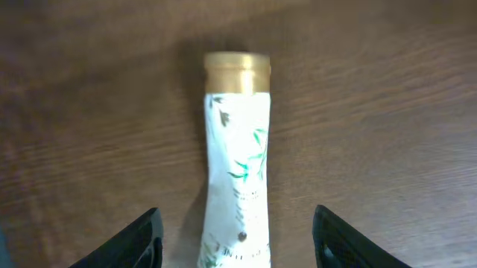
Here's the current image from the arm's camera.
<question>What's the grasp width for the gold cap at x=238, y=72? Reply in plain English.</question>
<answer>Somewhere near 2.7cm.</answer>
